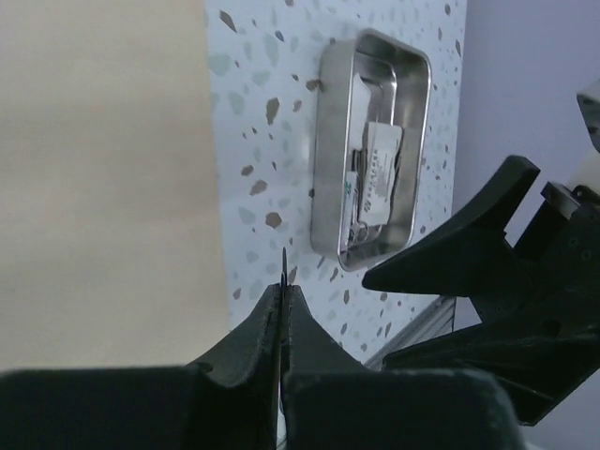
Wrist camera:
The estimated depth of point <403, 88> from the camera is forty-six centimetres.
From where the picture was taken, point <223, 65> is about twenty-eight centimetres away.
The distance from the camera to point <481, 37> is fifty-nine centimetres.
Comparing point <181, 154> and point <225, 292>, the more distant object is point <225, 292>.
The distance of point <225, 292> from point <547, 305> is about twenty-five centimetres.
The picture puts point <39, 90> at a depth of twenty centimetres.
